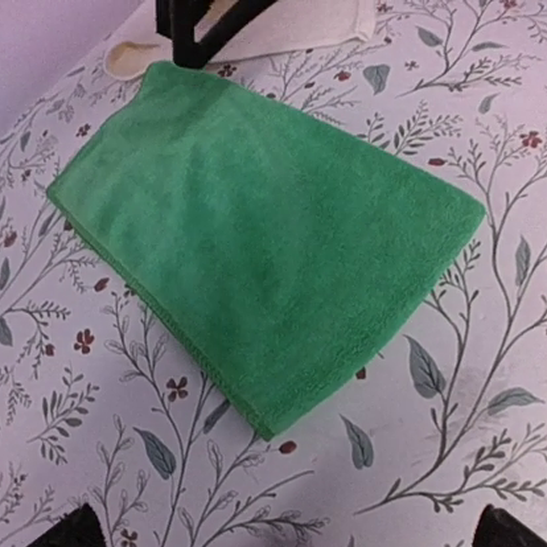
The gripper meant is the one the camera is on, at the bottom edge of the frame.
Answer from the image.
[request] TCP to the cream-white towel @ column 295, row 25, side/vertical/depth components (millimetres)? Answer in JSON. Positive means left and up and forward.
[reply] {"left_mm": -5, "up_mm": 162, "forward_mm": 334}
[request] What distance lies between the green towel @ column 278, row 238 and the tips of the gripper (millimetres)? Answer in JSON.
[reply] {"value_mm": 164}
